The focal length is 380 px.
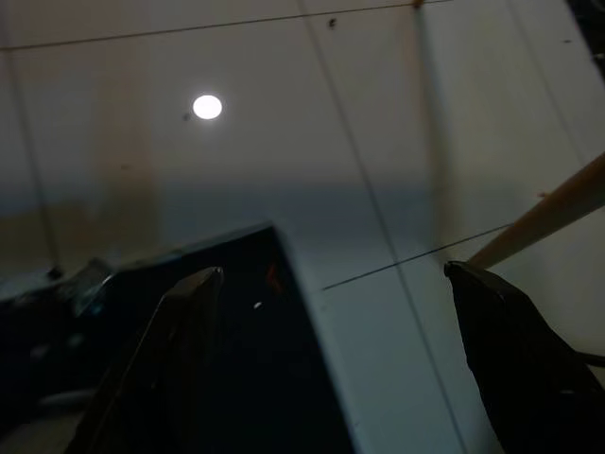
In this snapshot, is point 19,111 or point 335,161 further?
point 335,161

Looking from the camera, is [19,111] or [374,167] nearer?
[19,111]

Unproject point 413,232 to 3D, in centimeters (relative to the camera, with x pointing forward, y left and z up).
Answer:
(78.1, -22.6, -2.0)

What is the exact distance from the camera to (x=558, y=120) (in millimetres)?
872

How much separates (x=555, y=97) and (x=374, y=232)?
1.783ft

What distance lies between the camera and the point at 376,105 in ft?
2.528

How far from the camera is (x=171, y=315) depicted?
8.0 cm

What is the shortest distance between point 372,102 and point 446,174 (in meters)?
0.217

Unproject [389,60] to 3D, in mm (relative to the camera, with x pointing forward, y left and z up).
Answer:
(779, -178, 332)

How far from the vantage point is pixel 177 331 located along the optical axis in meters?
0.077

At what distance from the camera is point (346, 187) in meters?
0.747

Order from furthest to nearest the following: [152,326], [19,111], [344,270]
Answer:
[344,270], [19,111], [152,326]

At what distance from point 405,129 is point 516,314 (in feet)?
2.469

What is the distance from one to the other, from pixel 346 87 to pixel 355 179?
0.183 meters

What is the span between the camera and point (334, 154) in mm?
744

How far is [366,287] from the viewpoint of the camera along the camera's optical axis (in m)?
0.745

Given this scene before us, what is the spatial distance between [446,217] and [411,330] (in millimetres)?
248

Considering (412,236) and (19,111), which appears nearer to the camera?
(19,111)

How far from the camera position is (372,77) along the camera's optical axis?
77.0cm

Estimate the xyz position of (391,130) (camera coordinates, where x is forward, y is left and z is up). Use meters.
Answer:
(0.777, -0.181, 0.188)

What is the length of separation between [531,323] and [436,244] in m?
0.756

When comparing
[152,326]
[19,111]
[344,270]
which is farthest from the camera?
[344,270]

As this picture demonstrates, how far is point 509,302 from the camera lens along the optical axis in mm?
83
